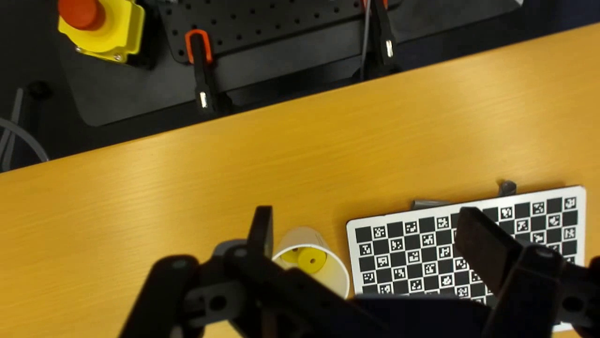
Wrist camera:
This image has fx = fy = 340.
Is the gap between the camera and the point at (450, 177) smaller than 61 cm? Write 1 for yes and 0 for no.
1
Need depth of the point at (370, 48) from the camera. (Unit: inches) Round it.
Roughly 17 in
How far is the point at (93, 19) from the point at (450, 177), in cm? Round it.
Roughly 44 cm
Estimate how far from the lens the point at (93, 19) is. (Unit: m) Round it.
Roughly 0.35 m
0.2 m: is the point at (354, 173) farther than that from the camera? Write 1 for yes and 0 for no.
1
